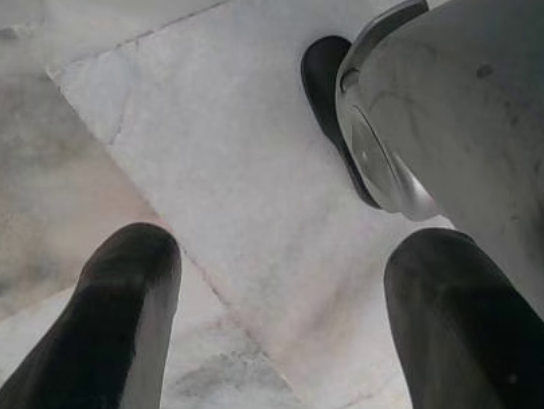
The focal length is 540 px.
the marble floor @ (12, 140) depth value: 570 millimeters
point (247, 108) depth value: 573 millimeters
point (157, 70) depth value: 560 millimeters
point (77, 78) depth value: 558 millimeters
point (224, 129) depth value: 577 millimeters
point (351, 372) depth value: 638 millimeters
